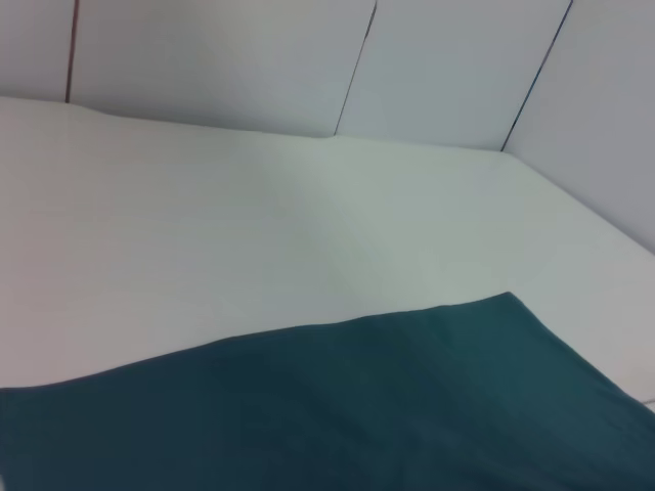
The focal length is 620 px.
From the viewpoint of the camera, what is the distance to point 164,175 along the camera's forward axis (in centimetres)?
69.9

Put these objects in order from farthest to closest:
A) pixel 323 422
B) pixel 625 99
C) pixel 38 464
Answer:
pixel 625 99
pixel 323 422
pixel 38 464

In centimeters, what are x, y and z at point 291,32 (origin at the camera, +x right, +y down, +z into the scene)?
(-3.9, -29.2, 84.4)

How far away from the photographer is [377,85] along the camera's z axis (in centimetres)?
94.7

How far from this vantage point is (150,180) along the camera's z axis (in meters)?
0.680

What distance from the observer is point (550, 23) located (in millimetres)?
1010

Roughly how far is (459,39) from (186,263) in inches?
24.06

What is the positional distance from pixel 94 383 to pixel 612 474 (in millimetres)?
393

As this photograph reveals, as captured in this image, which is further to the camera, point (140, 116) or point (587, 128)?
point (587, 128)

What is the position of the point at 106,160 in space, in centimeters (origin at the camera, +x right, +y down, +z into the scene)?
(-23.5, -9.8, 69.2)

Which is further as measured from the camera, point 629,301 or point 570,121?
point 570,121

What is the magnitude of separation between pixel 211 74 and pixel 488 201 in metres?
0.431

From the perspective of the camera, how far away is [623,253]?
885 mm

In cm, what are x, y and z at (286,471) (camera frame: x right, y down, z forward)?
(-2.2, 14.2, 39.9)

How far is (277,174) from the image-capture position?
0.789 m

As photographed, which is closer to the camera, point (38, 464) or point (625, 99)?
point (38, 464)

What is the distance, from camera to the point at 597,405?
0.556 m

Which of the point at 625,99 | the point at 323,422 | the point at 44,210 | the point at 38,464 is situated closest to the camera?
the point at 38,464

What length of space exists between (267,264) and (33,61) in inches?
15.56

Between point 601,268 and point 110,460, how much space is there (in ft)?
2.191

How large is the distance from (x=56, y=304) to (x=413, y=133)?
2.297 feet

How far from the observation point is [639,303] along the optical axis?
0.761m

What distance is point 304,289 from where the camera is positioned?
58.4 cm
